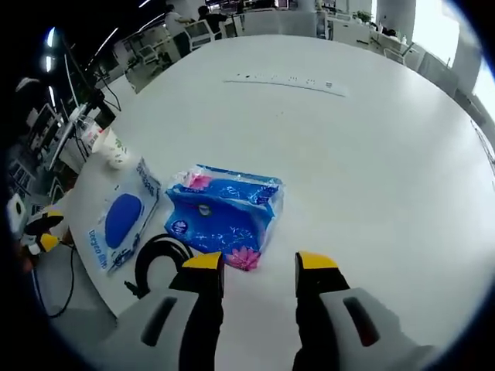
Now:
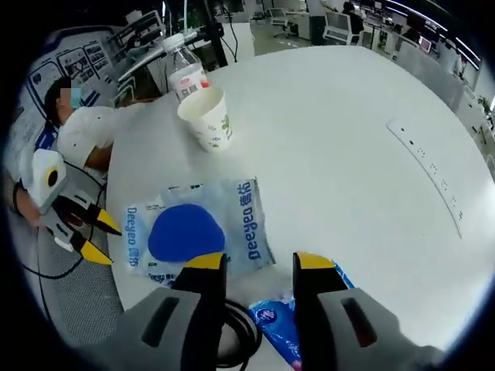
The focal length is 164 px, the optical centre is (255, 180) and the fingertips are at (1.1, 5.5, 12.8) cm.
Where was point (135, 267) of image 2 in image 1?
[106, 268]
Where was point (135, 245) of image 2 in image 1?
[101, 252]
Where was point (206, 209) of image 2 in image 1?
[127, 192]
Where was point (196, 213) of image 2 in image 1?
[123, 199]
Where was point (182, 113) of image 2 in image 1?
[94, 150]
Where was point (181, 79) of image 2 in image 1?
[87, 134]
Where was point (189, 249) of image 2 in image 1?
[127, 221]
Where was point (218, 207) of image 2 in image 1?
[132, 187]
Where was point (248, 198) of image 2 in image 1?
[142, 169]
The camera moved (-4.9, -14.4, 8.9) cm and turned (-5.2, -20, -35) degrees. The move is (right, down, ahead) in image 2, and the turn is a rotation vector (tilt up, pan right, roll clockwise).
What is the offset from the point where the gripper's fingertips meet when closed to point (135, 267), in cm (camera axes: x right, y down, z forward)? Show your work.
In image 1: (106, 268)
Lens distortion: too large to triangulate
Depth ≈ 15.6 cm
Right of the camera ≈ -16.7 cm
Down from the camera ≈ 12.1 cm
From the fingertips = (right, down, depth) - fingertips = (-16.7, 12.1, 15.6) - (1.1, 5.5, 12.8) = (-17.8, 6.6, 2.8) cm
Between the fingers? no
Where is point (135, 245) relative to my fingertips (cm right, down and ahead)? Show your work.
In image 1: (101, 252)
Lens distortion: too large to triangulate
Depth ≈ 17.3 cm
Right of the camera ≈ -17.2 cm
Down from the camera ≈ 9.3 cm
From the fingertips = (right, down, depth) - fingertips = (-17.2, 9.3, 17.3) - (1.1, 5.5, 12.8) = (-18.3, 3.8, 4.5) cm
Between the fingers? no
